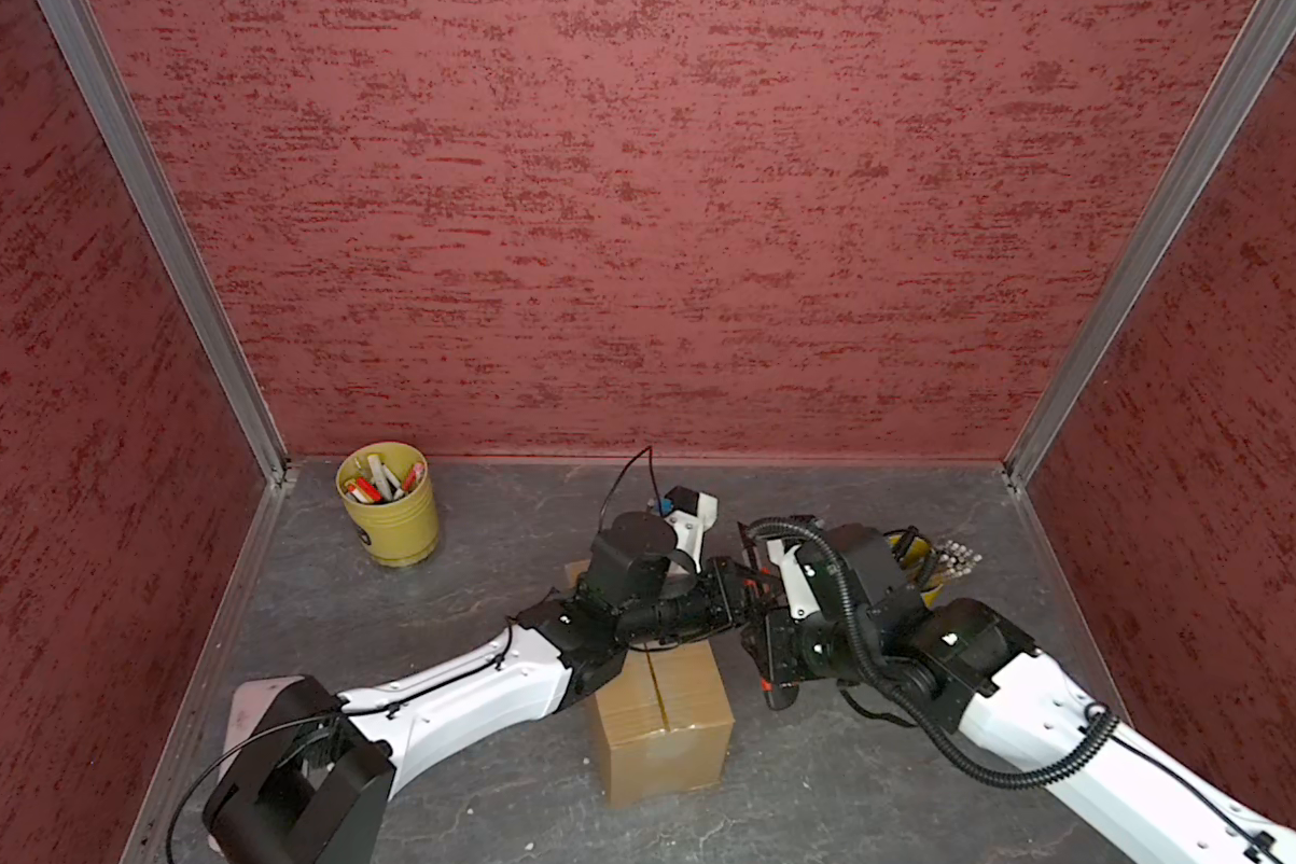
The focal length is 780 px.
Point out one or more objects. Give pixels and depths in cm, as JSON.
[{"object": "yellow-green pen holder cup", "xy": [399, 526], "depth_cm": 100.2}]
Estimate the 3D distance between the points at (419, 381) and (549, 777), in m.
0.596
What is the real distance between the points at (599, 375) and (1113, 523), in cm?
73.7
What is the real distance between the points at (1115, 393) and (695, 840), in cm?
80.9
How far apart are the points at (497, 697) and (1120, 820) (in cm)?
40.0
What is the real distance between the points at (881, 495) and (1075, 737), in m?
0.763
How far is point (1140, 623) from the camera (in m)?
1.005
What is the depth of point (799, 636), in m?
0.682
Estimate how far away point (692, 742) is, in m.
0.780
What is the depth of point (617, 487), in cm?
63.9
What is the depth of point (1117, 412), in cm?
104.6
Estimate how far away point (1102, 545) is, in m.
1.075
